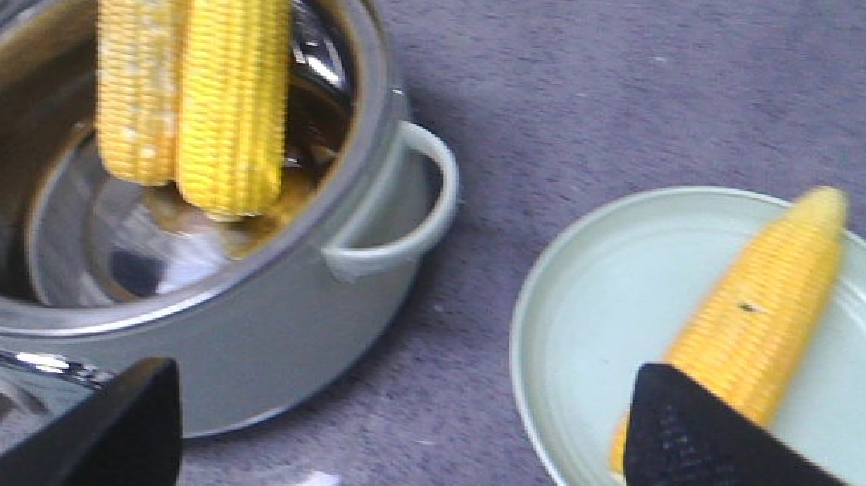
1. If something struck the brighter cob near 743,344 on its left as seen in the photo, would the brighter cob near 743,344 move toward the edge or the middle of the frame?
the edge
2. Relative to the brighter cob near 743,344, is a leftward gripper move in the camera view a move away from or toward it?
away from
